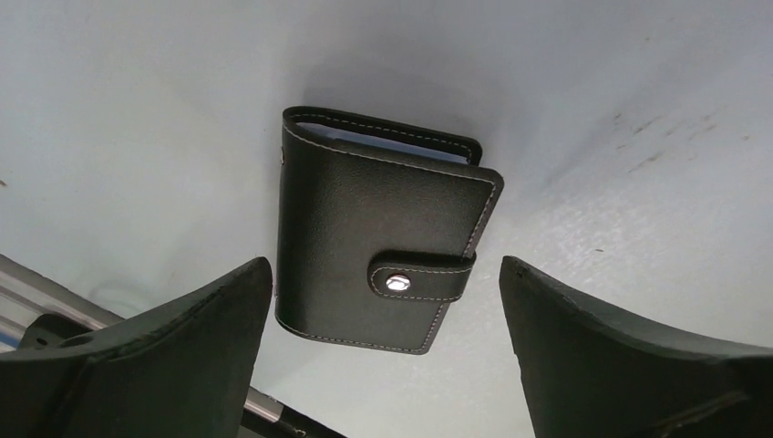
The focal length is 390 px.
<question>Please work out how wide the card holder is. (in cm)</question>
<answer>The card holder: about 7.7 centimetres.</answer>
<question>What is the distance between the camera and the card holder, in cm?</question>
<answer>About 14.6 centimetres.</answer>
